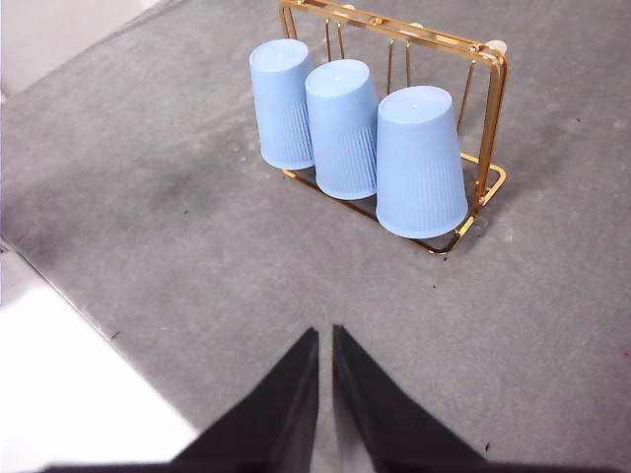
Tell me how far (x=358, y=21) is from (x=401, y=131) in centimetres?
11.0

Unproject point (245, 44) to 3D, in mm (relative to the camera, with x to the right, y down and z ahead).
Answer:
(-127, -309, 724)

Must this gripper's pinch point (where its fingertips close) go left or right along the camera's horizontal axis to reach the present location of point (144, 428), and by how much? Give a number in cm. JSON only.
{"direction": "left", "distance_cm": 15.2}

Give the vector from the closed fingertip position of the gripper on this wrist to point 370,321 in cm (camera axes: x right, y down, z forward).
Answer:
(4.1, 4.8, 27.6)

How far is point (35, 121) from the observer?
700 millimetres

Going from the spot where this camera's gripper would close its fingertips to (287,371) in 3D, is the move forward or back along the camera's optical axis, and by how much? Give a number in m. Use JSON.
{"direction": "back", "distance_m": 0.028}

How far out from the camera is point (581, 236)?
411 mm

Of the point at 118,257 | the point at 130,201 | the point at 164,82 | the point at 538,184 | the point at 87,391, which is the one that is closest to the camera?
the point at 87,391

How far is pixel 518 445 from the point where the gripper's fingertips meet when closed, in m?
0.271

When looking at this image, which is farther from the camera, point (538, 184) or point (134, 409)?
point (538, 184)

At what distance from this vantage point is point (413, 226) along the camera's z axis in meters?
0.383

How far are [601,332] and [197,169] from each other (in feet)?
1.520

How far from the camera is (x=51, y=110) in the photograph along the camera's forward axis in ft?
2.330

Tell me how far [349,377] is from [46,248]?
1.802ft

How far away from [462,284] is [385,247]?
0.270ft

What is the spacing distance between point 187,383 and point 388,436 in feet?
1.189

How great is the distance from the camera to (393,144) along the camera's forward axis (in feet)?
1.129

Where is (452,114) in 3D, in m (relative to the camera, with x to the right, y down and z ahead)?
(0.097, -0.091, 0.337)

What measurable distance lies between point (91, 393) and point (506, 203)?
17.09 inches

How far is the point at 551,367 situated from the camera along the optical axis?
0.349m

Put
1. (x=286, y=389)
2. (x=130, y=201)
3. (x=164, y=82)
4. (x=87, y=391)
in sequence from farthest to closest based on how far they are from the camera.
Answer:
(x=164, y=82) → (x=130, y=201) → (x=87, y=391) → (x=286, y=389)

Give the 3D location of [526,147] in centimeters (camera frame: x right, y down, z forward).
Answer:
(22.2, -9.6, 48.7)

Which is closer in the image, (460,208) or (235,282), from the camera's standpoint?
(460,208)

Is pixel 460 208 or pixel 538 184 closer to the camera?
pixel 460 208

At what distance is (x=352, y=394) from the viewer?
0.087 metres

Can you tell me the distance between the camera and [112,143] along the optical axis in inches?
24.80

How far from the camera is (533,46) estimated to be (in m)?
0.587
